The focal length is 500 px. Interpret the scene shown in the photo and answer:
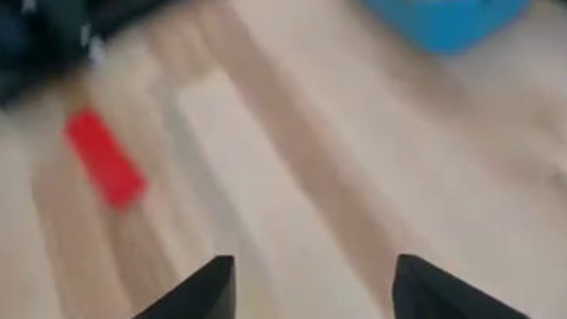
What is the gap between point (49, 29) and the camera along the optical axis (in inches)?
16.82

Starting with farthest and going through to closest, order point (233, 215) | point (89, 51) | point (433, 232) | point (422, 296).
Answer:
point (89, 51)
point (233, 215)
point (433, 232)
point (422, 296)

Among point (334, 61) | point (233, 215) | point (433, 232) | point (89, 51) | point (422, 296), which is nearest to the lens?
point (422, 296)

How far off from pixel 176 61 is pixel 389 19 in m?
0.177

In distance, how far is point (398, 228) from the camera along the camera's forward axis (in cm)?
29.3

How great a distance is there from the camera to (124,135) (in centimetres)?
38.8

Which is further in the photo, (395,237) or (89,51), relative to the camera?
(89,51)

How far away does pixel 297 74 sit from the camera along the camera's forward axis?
1.250 ft

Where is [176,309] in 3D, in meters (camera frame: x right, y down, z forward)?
(-0.017, 0.023, 0.075)

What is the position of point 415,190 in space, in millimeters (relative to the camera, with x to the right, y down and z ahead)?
(80, 19, 305)

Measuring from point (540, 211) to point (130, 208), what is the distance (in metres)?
0.262

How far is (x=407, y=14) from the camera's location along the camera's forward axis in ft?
1.131

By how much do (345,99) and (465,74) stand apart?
8.3cm

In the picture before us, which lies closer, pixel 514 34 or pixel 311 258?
pixel 311 258

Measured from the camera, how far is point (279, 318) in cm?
27.9

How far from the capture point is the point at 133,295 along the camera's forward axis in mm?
308

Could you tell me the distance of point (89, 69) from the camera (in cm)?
44.3

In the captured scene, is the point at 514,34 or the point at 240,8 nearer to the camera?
the point at 514,34

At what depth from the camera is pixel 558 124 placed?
1.007 ft

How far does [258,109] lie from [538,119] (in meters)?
0.187

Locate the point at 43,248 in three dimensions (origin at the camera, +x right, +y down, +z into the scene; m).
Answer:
(-0.173, 0.064, 0.345)

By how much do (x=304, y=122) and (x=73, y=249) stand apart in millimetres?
185

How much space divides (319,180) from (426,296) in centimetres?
23.8
